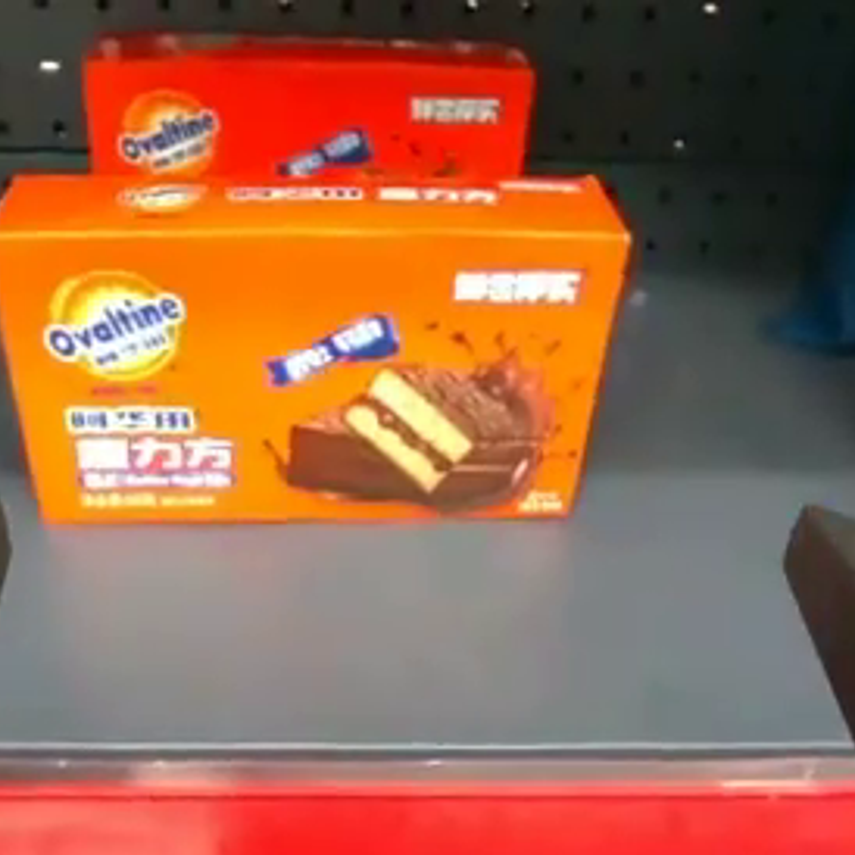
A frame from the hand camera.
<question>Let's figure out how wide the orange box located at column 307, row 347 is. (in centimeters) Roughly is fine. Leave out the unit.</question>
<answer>11</answer>
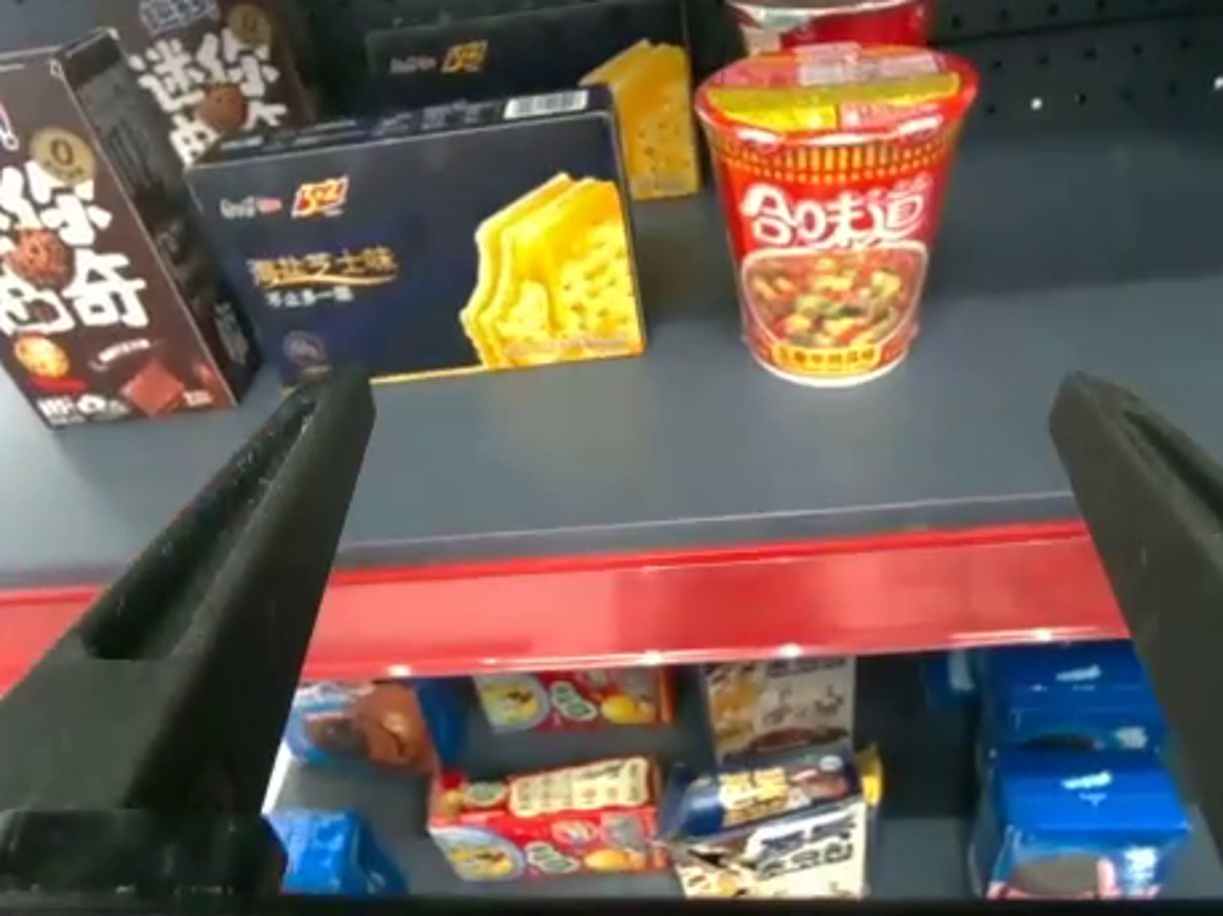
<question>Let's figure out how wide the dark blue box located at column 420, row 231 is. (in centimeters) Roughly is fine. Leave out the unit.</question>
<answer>10</answer>
